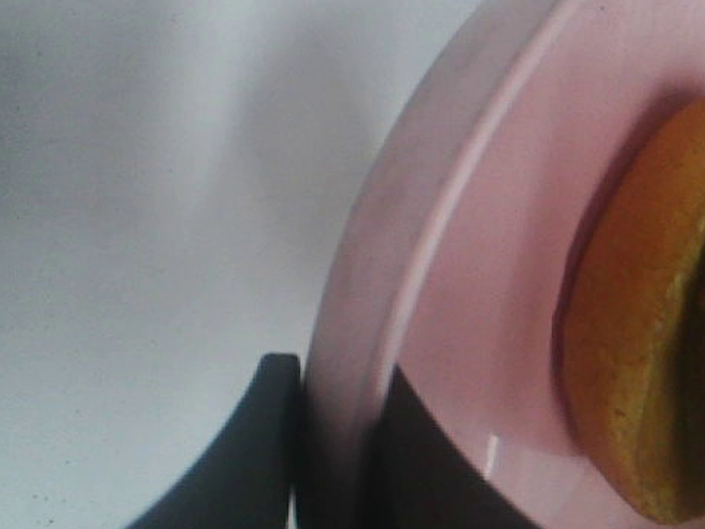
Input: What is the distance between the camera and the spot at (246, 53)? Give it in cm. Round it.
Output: approximately 19 centimetres
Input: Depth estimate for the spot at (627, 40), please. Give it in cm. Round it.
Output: approximately 14 centimetres
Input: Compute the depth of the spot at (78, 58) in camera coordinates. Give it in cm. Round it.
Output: approximately 17 centimetres
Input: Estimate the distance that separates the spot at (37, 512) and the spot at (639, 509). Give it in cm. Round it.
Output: approximately 14 centimetres
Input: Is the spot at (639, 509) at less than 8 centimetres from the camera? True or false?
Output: false
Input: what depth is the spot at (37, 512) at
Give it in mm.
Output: approximately 184 millimetres
